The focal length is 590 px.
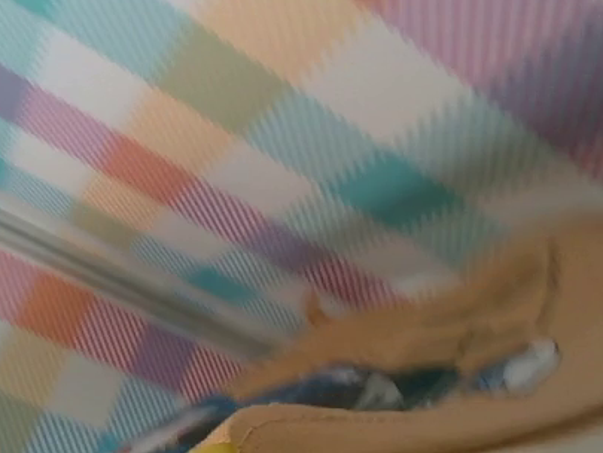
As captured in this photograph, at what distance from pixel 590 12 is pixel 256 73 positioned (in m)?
0.21

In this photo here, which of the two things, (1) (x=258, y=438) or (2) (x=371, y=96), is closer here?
(1) (x=258, y=438)

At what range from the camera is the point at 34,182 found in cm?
66.3

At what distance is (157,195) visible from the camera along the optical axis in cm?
62.0

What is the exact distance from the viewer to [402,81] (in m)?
0.40

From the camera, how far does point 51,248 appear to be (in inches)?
31.02

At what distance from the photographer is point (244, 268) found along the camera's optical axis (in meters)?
0.72

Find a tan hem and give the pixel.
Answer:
(442, 341)

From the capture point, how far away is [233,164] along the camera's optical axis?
0.54 metres

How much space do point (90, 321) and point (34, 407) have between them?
138 millimetres

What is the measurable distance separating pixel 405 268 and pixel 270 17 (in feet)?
1.05

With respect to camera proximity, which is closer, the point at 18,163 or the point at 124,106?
the point at 124,106

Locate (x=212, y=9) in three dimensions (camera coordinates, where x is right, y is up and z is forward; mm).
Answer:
(-59, 143, 388)

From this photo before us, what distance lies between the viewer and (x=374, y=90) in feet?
1.37

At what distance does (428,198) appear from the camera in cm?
50.5

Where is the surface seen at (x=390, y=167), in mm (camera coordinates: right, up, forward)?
(71, 47, 483)

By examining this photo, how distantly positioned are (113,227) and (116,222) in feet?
0.06

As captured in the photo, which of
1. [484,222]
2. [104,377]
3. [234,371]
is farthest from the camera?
[234,371]
